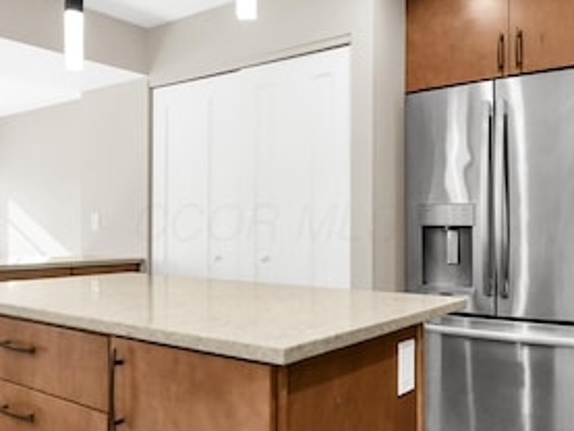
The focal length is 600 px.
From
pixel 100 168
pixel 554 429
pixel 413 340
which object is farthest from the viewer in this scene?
pixel 100 168

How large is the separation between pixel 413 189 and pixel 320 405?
2.15m

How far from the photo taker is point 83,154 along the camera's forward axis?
4670 millimetres

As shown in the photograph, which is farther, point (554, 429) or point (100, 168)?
point (100, 168)

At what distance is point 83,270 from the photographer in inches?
150

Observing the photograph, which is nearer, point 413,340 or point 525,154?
point 413,340

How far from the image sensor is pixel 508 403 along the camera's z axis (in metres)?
2.84

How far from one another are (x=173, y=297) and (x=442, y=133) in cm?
188

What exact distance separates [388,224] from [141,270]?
6.28 feet

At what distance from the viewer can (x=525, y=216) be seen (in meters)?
2.84

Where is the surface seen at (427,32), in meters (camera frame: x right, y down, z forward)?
(0.75, -0.98, 3.27)

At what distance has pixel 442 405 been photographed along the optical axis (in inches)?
120

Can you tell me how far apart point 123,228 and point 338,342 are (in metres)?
3.49

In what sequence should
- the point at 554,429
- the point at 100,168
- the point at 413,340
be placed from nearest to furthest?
the point at 413,340, the point at 554,429, the point at 100,168

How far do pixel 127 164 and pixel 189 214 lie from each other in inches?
29.1

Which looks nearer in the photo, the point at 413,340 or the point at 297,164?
the point at 413,340

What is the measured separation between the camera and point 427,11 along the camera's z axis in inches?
129

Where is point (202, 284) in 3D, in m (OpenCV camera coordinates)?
(-0.30, 0.25, 2.11)

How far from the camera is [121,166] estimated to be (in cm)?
441

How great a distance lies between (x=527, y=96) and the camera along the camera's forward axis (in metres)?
2.86

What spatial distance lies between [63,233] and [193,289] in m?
5.18

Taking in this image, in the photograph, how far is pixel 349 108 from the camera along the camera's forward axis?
3203 mm

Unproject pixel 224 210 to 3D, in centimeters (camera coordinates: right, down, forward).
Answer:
(-40, -3, 378)
